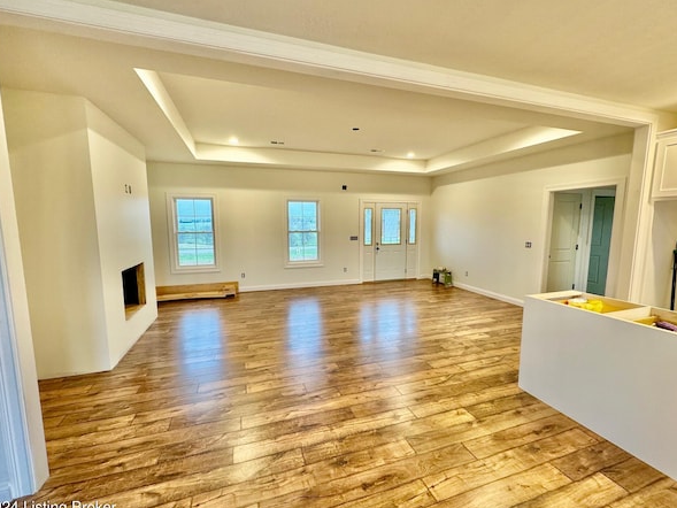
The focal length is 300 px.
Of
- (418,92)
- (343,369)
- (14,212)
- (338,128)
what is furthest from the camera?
(338,128)

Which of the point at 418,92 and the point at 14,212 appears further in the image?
the point at 418,92

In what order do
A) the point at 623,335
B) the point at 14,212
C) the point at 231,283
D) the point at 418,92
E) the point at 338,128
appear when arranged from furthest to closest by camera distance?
1. the point at 231,283
2. the point at 338,128
3. the point at 418,92
4. the point at 623,335
5. the point at 14,212

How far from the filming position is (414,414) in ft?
7.73

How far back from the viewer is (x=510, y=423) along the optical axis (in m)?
2.26

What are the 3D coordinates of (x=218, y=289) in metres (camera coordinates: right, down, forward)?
(-2.40, 0.71, 5.97)

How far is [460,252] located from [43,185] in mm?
6835

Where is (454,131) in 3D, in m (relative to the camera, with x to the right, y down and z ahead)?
(1.84, -1.93, 4.72)

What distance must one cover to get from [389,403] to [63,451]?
2.32 metres

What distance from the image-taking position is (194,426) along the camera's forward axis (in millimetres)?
2216

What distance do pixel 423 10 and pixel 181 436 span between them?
3217 mm

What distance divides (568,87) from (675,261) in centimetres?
262

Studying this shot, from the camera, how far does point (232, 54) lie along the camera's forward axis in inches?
77.0

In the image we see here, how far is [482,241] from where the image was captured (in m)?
6.17

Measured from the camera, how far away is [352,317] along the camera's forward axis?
473cm

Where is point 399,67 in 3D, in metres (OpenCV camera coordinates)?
(0.47, -1.43, 2.29)

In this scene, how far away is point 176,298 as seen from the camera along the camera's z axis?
5.65 m

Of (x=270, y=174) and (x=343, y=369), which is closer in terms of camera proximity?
(x=343, y=369)

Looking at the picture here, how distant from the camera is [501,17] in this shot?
1.84 meters

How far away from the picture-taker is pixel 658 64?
2.42 metres

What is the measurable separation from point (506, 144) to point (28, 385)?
6055mm

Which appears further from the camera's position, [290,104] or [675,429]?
[290,104]

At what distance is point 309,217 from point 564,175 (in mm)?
4735
